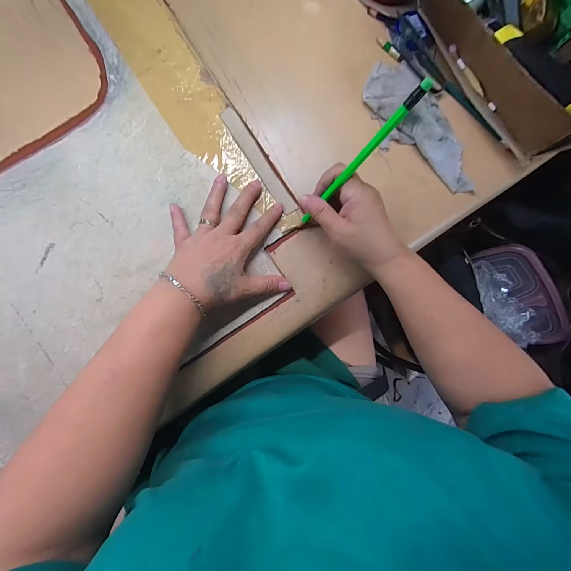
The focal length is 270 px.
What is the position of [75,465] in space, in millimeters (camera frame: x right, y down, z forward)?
(-129, 111, 165)

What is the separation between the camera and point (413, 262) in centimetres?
25.4

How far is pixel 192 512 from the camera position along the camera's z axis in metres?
0.136

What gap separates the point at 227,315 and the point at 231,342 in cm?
3.0

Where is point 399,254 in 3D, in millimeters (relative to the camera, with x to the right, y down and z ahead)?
(109, -30, 255)

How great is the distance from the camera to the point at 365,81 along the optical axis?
31.5 centimetres

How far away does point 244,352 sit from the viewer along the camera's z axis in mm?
299

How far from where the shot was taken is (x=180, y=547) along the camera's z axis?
123 millimetres

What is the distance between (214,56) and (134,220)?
20.7 centimetres

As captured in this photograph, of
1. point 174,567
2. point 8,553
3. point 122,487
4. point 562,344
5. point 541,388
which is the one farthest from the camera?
point 562,344

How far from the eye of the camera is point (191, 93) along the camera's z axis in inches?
11.70

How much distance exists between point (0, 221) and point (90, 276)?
4.23 inches

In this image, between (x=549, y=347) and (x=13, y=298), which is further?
(x=549, y=347)

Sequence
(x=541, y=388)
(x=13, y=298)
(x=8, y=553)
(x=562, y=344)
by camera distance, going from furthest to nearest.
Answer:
(x=562, y=344) → (x=13, y=298) → (x=541, y=388) → (x=8, y=553)

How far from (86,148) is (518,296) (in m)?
0.641

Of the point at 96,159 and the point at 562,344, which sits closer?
the point at 96,159

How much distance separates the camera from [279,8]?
31.5 cm

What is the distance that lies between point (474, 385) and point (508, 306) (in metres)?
0.299

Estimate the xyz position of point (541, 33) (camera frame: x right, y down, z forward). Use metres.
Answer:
(0.267, -0.264, 0.279)

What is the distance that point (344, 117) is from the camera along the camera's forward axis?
0.315 meters

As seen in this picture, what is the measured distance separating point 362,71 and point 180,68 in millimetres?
208

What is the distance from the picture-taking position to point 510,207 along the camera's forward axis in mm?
404
